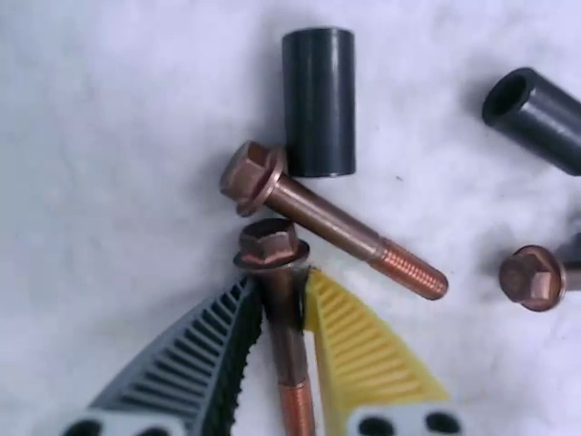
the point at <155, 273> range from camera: 0.117 m.
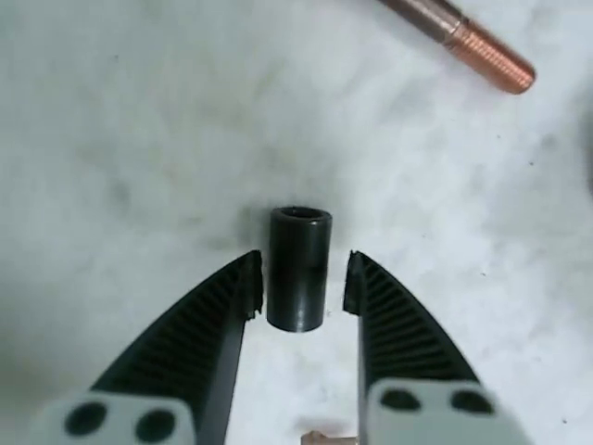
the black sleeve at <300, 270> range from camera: 0.115 m.
